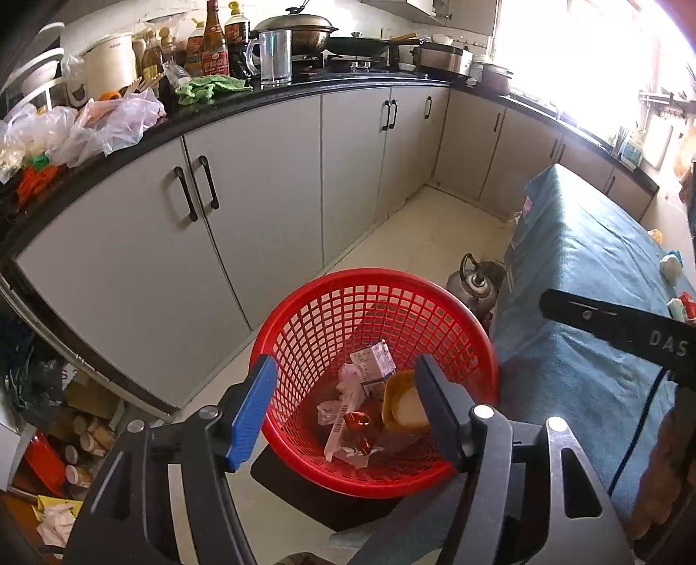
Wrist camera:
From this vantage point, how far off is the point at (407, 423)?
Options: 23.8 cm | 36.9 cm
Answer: 23.8 cm
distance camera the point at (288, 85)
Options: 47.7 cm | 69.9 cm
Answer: 47.7 cm
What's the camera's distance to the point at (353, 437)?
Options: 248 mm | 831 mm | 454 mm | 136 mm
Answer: 248 mm
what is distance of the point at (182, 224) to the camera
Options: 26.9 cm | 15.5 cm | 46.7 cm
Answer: 46.7 cm
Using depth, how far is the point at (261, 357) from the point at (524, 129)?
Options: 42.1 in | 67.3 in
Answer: 67.3 in
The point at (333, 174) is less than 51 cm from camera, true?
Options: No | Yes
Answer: No
